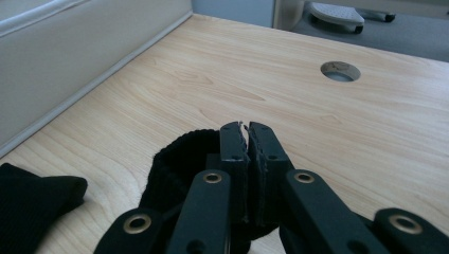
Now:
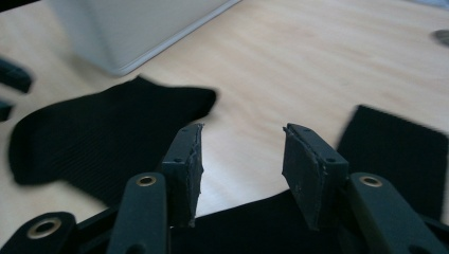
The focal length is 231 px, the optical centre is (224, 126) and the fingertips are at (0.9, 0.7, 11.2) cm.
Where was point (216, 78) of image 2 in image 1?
[102, 151]
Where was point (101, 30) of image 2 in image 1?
out of view
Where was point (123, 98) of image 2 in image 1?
out of view
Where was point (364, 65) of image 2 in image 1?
[258, 110]
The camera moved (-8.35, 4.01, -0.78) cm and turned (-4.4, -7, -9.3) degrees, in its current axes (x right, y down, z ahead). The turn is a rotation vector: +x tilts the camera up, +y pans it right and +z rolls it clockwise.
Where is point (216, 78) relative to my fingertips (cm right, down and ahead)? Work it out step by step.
Same point in image 1: (102, 151)
Lens distortion: small
Without the rotation = (102, 151) rotated by (4.4, 7, 9.3) degrees = (135, 116)
Parallax in x = 135 - 216 = -81 px
Pixels from centre = 135 - 224 = -89 px
Depth = (focal length * move right - pixels from centre * move ahead) / parallax = (231 * (-8.35) - (-89) * (-0.78)) / (-81) = (-1928.85 - 69.42) / (-81) = -1998.27 / (-81) = 24.7 cm
Right of the camera = (x - centre x) * depth / focal length = (216 - 224) * 24.7 / 231 = -0.9 cm
Down from the camera = (y - centre y) * depth / focal length = (78 - 126) * 24.7 / 231 = -5.1 cm
Offset = (right, down, depth) - fingertips = (-0.9, -5.1, 24.7) - (0.9, 0.7, 11.2) = (-1.8, -5.8, 13.5) cm
Between the fingers? no
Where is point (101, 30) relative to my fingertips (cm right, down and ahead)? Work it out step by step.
Same point in image 1: out of view, so can't triangulate
Depth by eye ≈ 21.3 cm
Right of the camera ≈ -11.5 cm
Down from the camera ≈ -9.0 cm
Offset = (right, down, depth) - fingertips = (-11.5, -9.0, 21.3) - (0.9, 0.7, 11.2) = (-12.4, -9.7, 10.1) cm
Between the fingers? no
